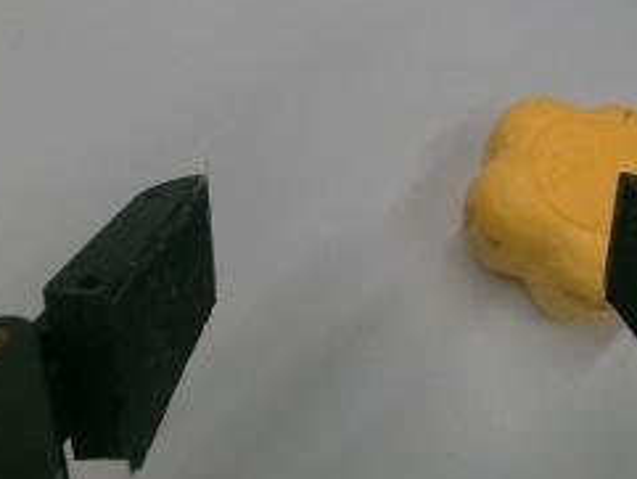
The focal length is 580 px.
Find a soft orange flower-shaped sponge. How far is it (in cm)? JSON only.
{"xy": [561, 199], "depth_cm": 14.8}
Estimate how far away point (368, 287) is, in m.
0.169
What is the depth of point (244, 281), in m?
0.169
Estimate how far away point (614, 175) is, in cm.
15.3
